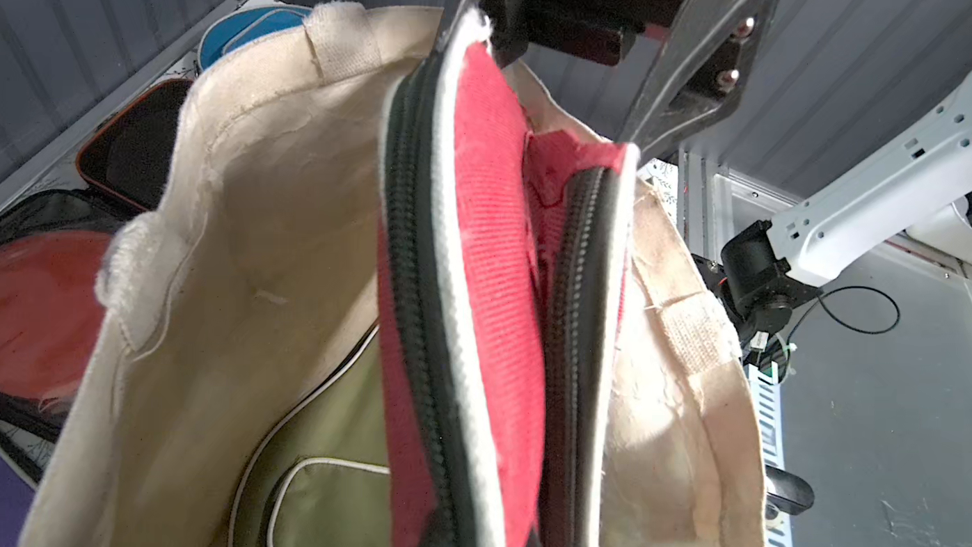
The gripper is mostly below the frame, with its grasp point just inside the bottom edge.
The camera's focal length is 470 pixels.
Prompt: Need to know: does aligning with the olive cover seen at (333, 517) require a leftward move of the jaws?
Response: yes

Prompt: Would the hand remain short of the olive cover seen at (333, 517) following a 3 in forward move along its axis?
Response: yes

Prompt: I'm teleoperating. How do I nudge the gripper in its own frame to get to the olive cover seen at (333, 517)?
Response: left: 4.1 in / down: 8.8 in / forward: 6.7 in

